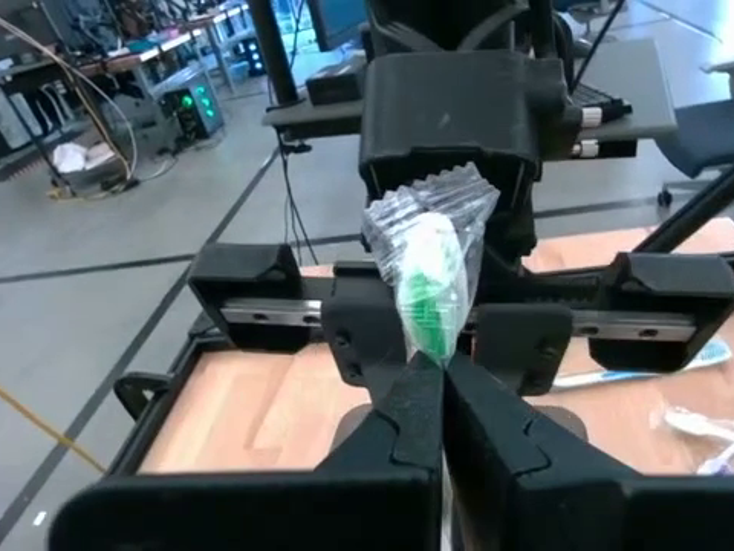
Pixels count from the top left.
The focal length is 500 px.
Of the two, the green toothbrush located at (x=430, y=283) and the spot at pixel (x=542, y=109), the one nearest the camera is the green toothbrush located at (x=430, y=283).
